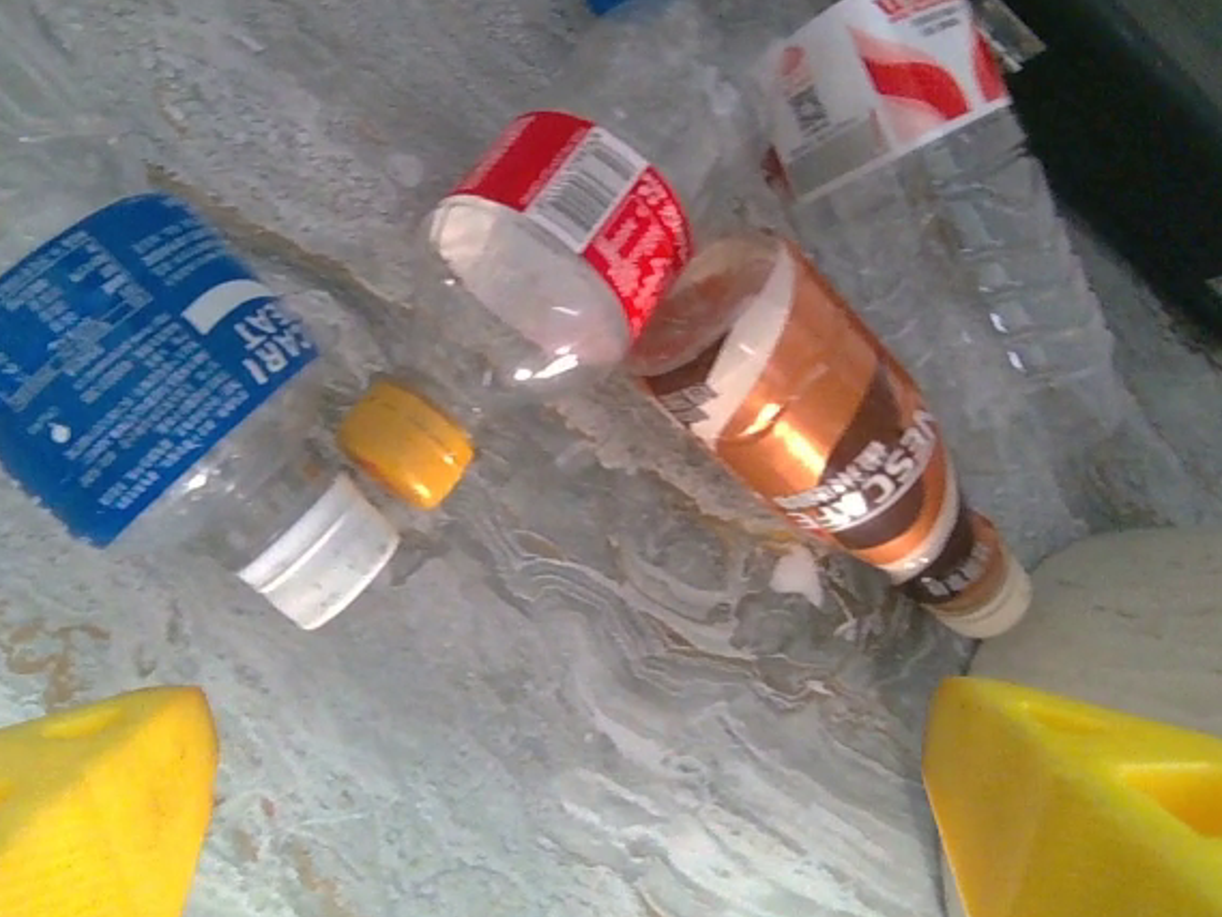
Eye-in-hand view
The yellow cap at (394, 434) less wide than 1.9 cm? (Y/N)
N

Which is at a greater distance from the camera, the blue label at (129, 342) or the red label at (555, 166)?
The red label

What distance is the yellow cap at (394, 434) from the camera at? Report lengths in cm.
18.9 cm

